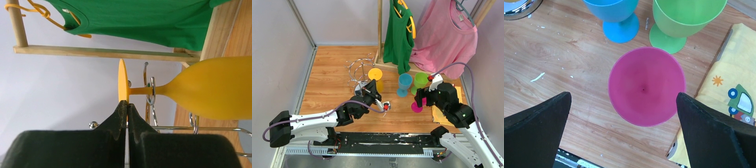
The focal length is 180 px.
> Q: how far are the fingertips from the yellow printed cloth at (747,84)?
[a] 9.1cm
[b] 28.7cm
[c] 16.1cm
[b] 28.7cm
